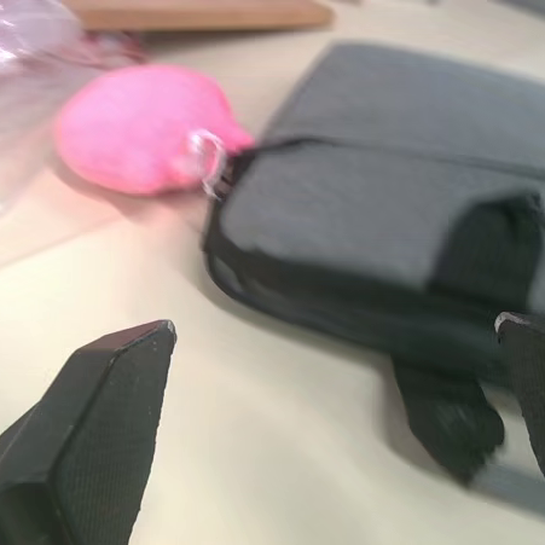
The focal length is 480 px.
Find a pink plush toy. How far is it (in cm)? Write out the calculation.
Location: (150, 129)
Edges: (81, 174), (219, 87)
Size in the image = sqrt((219 - 81)**2 + (174 - 87)**2) = 163 px
Real size ~ 9.5 cm
Depth = focal length * real size / size in the image = 480 * 9.5 / 163 = 28.0 cm
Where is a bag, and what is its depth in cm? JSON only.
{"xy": [421, 196], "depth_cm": 23.1}
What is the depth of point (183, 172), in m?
0.255
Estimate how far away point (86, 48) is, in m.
0.344
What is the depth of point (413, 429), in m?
0.182
